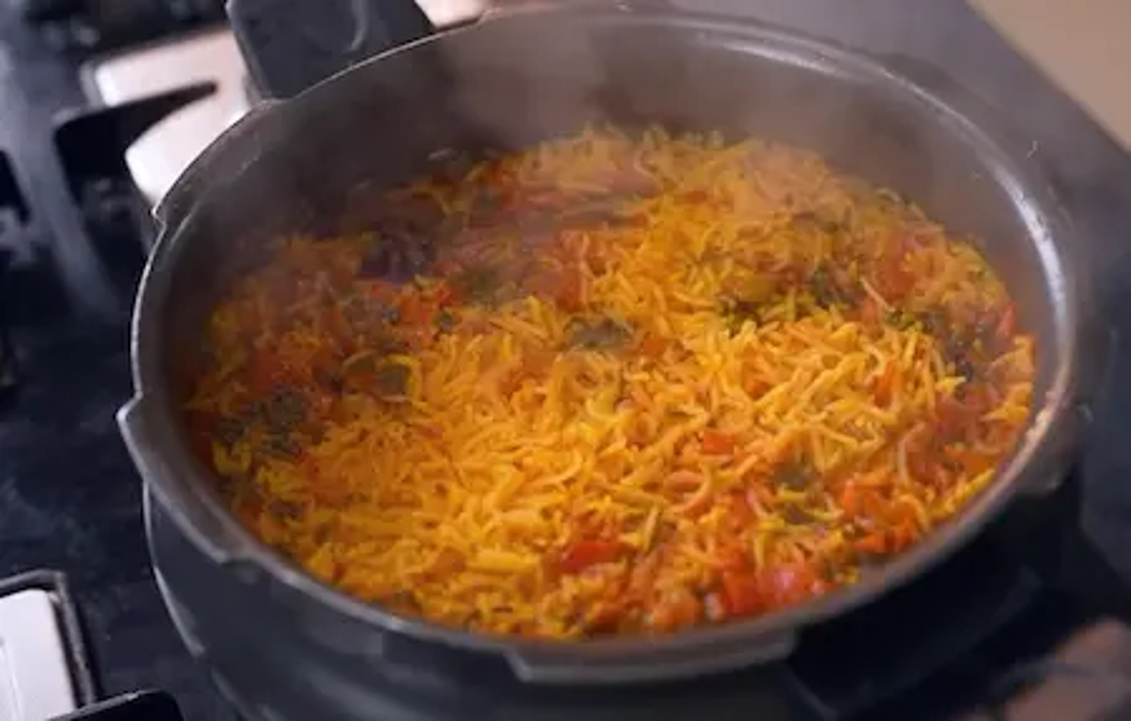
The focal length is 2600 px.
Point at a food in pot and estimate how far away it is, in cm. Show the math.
Pixel: (609, 385)
Endpoints: (194, 423), (1031, 355)
Size in the image = √((1031 − 194)² + (423 − 355)²) = 840 px
Actual size ≈ 20.5 cm
Distance from the camera = focal length × actual size / size in the image = 2600 × 20.5 / 840 = 63.5 cm
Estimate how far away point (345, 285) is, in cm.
67.2
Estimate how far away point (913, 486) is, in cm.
60.5
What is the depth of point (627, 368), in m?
0.639
